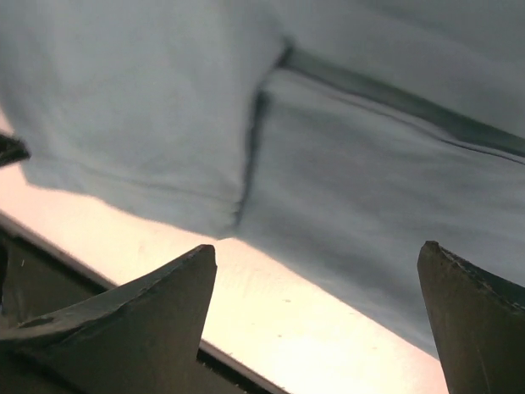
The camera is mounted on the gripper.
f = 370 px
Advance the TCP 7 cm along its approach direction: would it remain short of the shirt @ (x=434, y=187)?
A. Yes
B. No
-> B.
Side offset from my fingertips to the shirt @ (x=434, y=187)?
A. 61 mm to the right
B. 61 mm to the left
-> A.
